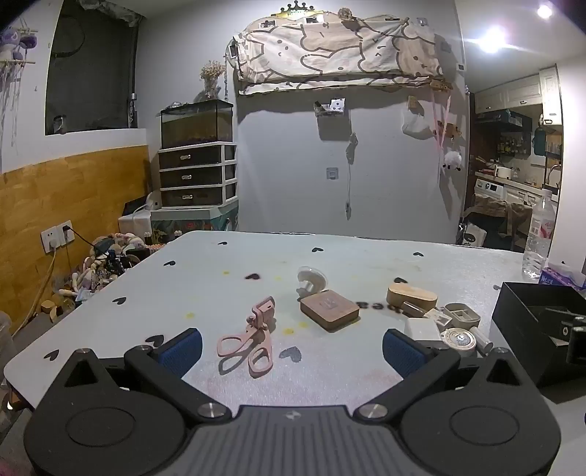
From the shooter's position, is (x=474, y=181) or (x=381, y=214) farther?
(x=474, y=181)

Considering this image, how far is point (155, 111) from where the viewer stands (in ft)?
3.955

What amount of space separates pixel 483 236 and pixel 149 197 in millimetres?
1690

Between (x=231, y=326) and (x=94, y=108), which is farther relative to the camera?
(x=94, y=108)

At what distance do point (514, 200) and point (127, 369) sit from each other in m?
2.870

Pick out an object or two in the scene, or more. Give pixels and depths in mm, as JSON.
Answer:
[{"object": "wooden oval box", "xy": [412, 297], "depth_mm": 411}, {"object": "round tape measure", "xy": [458, 339], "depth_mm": 316}, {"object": "white charger", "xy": [423, 328], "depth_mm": 332}, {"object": "pink eyelash curler", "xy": [261, 316], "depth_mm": 363}, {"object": "cluttered floor", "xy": [103, 264], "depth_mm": 860}, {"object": "white table", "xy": [220, 264], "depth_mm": 595}]

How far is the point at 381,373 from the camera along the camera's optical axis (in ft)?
0.976

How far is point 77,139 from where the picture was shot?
0.826 m

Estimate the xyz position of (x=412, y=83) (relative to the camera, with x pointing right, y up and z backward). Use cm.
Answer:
(54.0, 82.7, -93.7)

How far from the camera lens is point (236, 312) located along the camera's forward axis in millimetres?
425

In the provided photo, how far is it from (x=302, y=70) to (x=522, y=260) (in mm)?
1147

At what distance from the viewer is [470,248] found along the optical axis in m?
0.673

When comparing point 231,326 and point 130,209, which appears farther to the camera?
point 130,209

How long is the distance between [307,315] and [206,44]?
1456mm

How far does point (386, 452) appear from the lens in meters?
0.045

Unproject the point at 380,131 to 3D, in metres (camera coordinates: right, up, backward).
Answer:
(0.404, 0.623, -1.101)

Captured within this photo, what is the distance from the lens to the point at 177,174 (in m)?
1.114

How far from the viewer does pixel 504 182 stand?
2.031 metres
